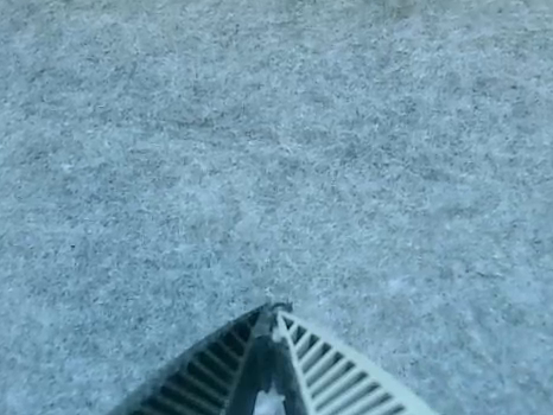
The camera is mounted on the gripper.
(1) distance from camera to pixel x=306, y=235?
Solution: 7.6 inches
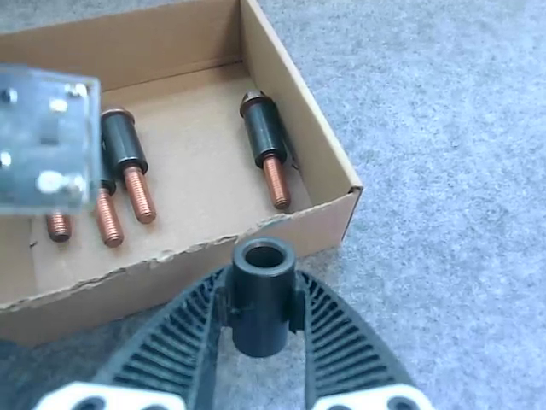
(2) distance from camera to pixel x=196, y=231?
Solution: 7.8 inches
